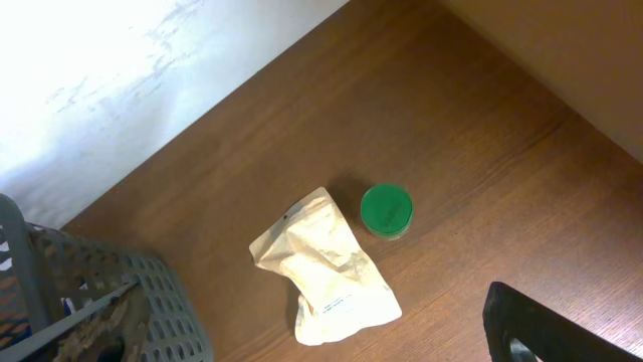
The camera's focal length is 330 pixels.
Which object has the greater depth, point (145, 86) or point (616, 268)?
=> Probably point (145, 86).
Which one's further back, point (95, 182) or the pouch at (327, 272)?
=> I'd go with point (95, 182).
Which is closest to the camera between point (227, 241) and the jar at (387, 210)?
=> The jar at (387, 210) is closest.
